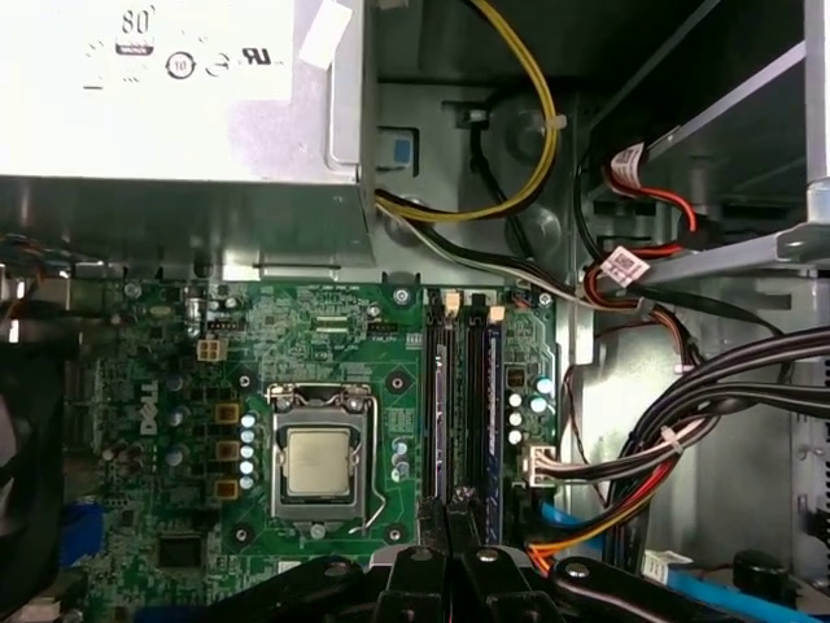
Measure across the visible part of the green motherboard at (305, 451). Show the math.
True span ≈ 16.2 cm
Edge pixels: (92, 451), (424, 451)
Apparent span = 424 − 92 = 332 px
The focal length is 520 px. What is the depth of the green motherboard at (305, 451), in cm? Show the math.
Depth = focal length × true span ÷ apparent span = 520 × 16.2 ÷ 332 = 25.4 cm
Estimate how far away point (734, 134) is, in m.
0.177
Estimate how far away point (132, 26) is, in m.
0.115
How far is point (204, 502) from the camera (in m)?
0.250
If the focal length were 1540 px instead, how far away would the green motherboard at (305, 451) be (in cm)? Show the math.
Depth = focal length × true span ÷ apparent span = 1540 × 16.2 ÷ 332 = 75.1 cm
